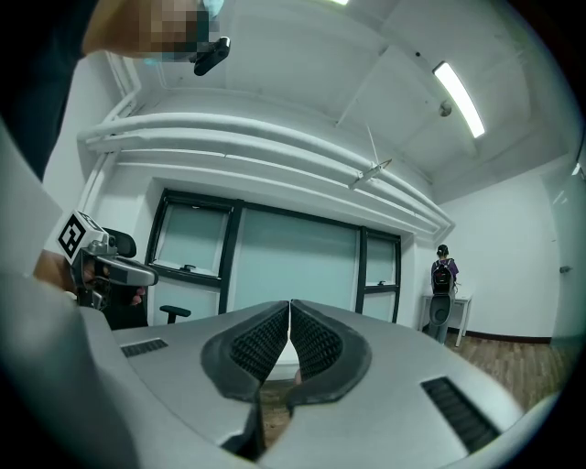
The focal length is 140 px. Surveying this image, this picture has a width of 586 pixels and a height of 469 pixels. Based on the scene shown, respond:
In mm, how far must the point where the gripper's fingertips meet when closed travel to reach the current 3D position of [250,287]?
1515

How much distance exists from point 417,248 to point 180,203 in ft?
11.560

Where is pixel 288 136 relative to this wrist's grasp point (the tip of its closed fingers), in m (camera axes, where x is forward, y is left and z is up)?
(0.763, 0.015, 0.726)

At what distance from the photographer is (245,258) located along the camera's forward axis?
1.485m

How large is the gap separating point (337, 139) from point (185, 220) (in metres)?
2.195

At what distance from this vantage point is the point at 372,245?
2.010m

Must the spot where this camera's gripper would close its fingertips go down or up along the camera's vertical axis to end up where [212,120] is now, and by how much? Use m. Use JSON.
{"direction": "up", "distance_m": 0.824}

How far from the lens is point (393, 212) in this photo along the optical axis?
178.5 centimetres

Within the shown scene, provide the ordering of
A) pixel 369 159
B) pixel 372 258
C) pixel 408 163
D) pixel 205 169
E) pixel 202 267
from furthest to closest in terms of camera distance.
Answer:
pixel 408 163 > pixel 372 258 > pixel 369 159 > pixel 202 267 > pixel 205 169

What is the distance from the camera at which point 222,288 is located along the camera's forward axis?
4.186 ft

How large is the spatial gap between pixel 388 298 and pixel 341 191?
76.93 inches

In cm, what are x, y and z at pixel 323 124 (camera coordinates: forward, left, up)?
(166.4, -45.3, 154.3)

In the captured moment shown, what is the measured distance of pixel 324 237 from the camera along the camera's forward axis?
179.7 cm

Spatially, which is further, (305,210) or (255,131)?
(305,210)

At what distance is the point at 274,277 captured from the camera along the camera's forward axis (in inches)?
60.23

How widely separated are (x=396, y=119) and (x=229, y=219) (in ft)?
9.346

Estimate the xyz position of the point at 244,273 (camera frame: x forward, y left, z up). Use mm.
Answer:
(1451, 531, -461)

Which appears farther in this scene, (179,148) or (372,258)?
(372,258)

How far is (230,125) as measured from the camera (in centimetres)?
77.1

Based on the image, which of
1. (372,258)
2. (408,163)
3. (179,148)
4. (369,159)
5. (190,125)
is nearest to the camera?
(190,125)

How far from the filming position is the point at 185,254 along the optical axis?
1296 mm

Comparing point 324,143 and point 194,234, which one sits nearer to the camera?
point 324,143

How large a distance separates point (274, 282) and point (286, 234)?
58.7 centimetres

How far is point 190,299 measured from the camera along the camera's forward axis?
1.211 metres

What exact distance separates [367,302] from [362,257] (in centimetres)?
72.2

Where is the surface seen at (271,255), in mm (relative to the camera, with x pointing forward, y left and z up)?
(1570, 237, -268)

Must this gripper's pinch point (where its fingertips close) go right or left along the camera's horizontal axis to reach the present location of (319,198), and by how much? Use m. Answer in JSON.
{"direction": "right", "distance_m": 0.303}
